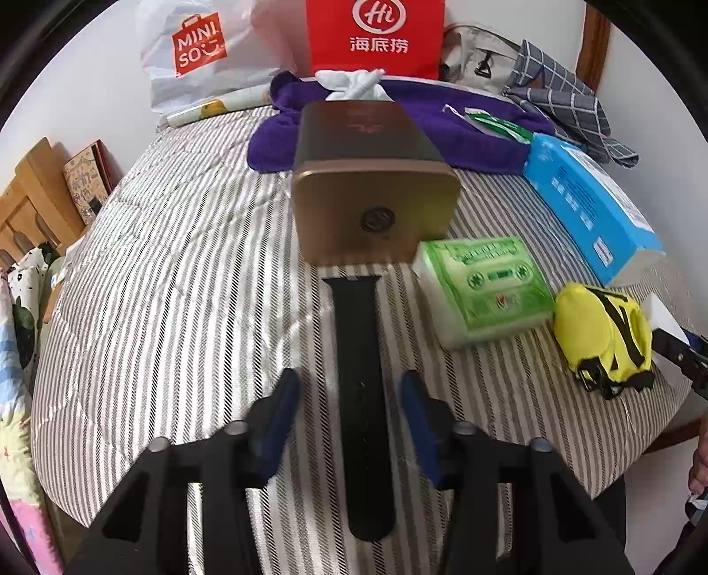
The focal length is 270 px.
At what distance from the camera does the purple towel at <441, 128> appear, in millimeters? Its depth is about 192 mm.
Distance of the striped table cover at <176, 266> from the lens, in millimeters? Close to 160 mm.
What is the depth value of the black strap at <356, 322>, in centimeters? The depth is 14.0 cm.
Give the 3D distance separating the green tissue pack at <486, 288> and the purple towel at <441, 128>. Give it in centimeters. The distance is about 16.3 cm.
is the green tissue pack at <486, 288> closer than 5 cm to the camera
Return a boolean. False
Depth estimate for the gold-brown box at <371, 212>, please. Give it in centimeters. The gold-brown box at <371, 212> sits about 12.5 cm away.
